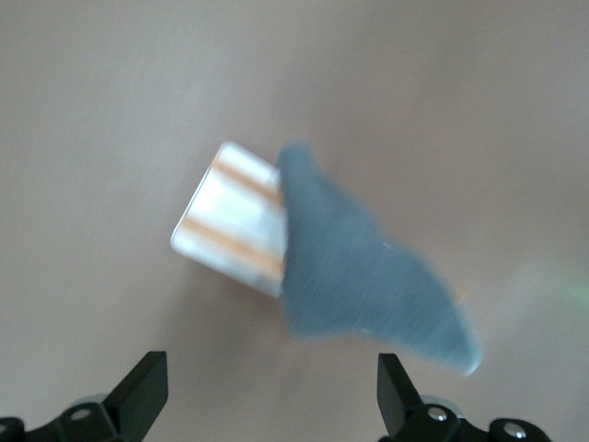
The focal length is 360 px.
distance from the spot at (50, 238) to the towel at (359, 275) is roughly 27 cm
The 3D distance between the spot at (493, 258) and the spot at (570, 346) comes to 19 cm.
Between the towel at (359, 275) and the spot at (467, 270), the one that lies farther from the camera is the spot at (467, 270).
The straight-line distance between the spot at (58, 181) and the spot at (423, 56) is 38 cm.
